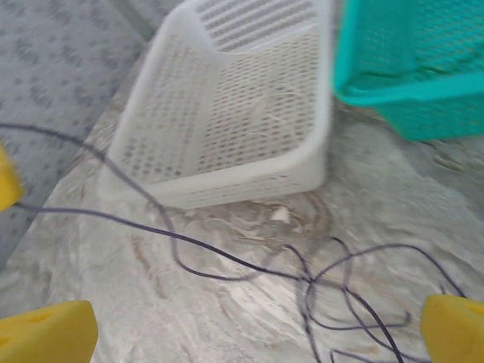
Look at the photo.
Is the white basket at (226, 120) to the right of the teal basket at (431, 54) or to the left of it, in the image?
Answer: Left.
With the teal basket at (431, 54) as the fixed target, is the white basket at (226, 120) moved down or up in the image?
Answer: Up.
